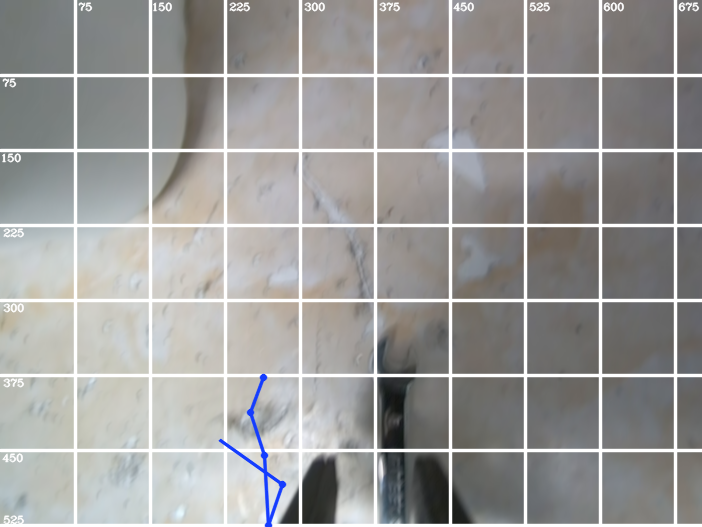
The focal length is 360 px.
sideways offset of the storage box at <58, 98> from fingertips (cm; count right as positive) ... -5
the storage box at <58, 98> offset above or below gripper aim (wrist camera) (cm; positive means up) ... 9
